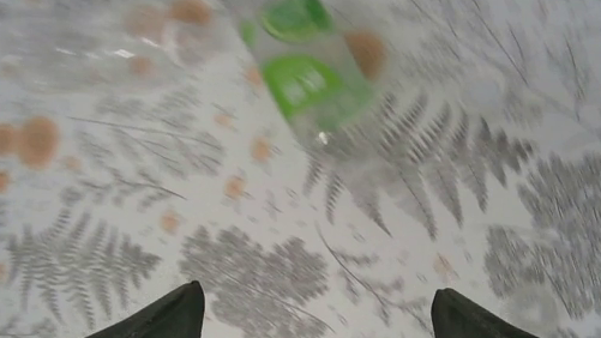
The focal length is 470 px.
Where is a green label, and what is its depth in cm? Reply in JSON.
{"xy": [300, 80], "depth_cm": 28.8}
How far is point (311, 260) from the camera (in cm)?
34.2
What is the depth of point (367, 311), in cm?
33.0
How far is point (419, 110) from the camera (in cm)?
32.5
